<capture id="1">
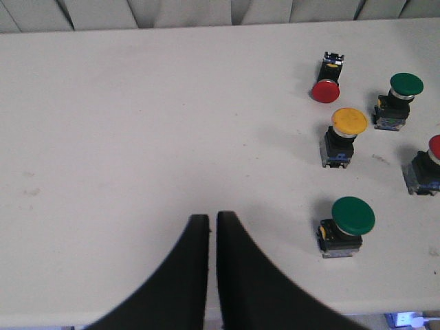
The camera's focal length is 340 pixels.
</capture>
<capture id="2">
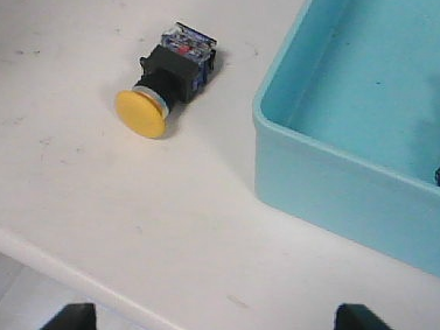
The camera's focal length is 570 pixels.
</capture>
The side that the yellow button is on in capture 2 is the left.
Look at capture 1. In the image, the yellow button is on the right.
